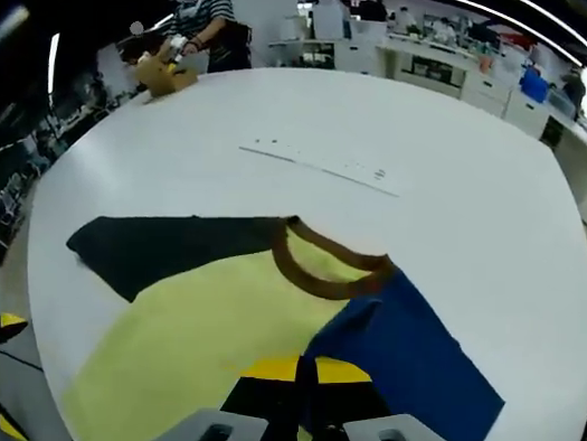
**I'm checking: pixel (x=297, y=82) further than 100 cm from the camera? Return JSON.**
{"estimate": false}

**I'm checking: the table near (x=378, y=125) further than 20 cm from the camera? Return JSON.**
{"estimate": true}

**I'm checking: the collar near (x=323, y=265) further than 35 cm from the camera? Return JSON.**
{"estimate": false}

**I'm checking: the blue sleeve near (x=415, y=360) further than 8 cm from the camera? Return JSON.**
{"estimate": true}

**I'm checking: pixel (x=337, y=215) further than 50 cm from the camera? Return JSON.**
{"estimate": false}

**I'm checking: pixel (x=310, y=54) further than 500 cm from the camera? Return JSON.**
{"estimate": false}

